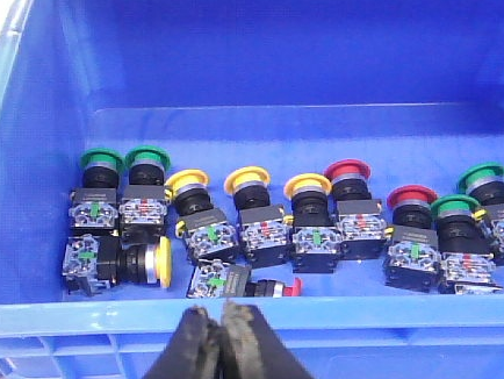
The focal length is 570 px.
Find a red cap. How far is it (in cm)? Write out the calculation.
Location: (347, 165)
Edges: (325, 171), (369, 168)
Size in pixels = sqrt((369 - 325)^2 + (171 - 168)^2) = 44 px
Actual size: about 3.5 cm
Depth = focal length * actual size / size in pixels = 570 * 3.5 / 44 = 45.3 cm
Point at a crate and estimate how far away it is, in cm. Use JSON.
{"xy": [424, 71], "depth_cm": 52.4}
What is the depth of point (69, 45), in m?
0.47
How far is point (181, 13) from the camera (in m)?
0.47
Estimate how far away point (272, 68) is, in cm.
51.4
